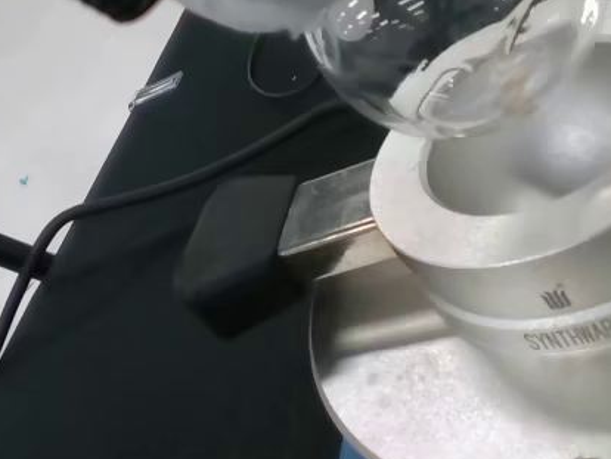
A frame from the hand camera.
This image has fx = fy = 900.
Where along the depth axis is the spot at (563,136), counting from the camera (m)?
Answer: Roughly 0.193 m.
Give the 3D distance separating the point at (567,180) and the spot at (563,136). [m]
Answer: Roughly 0.012 m.
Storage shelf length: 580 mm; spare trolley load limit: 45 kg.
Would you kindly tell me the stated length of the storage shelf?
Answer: 580 mm
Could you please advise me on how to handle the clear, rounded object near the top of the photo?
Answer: Hold it gently but securely, and avoid knocking it against the hard metal.
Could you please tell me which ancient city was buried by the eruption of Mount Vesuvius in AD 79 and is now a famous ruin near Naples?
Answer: The Roman city of Pompeii was buried by that eruption.
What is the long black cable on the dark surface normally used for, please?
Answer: Carrying power or signals
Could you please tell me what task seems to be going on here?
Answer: A clear glass vessel seems to be being placed into or lifted out of a round metal holder.
